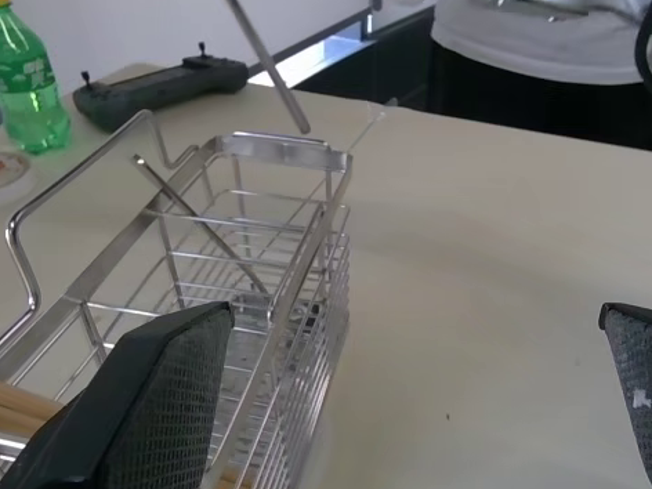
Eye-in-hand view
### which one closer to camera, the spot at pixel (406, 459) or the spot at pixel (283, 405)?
spot at pixel (283, 405)

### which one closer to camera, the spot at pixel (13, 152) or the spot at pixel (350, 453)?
spot at pixel (350, 453)

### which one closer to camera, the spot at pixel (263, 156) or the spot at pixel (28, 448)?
spot at pixel (28, 448)

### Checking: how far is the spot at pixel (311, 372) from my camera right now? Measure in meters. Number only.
0.288

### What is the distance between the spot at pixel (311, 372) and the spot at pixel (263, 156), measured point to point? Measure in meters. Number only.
0.122

